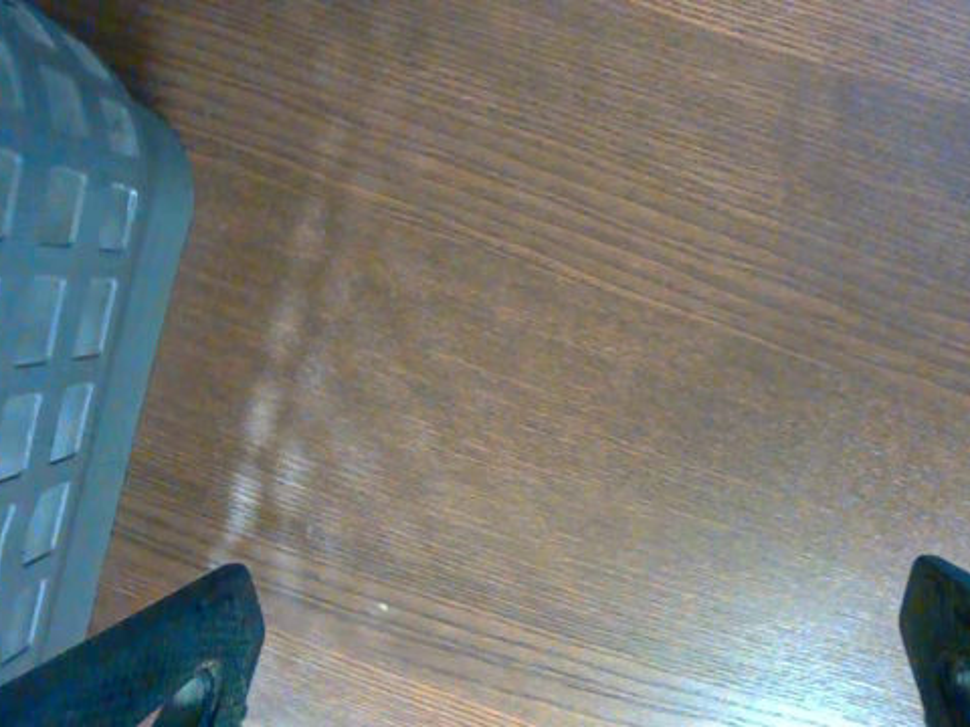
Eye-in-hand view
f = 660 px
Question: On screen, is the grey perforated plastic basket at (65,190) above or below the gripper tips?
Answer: Above

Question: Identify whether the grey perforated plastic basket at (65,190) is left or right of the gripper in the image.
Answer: left

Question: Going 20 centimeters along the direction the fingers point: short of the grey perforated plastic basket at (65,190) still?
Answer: No

